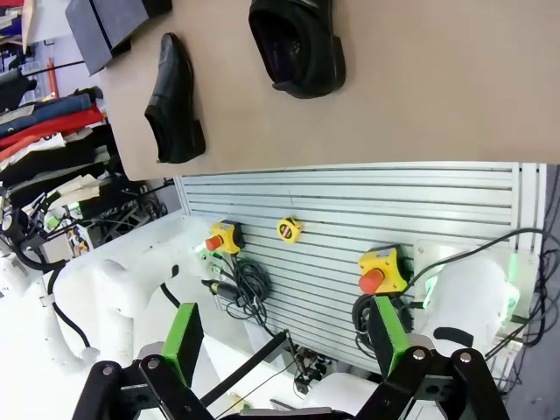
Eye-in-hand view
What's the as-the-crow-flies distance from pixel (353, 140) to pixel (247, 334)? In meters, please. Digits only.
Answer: 0.980
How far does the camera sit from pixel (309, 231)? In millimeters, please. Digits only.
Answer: 742
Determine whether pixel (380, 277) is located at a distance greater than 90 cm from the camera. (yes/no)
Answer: no
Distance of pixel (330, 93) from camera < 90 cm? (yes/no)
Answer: yes
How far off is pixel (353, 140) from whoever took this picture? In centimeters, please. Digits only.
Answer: 42.2
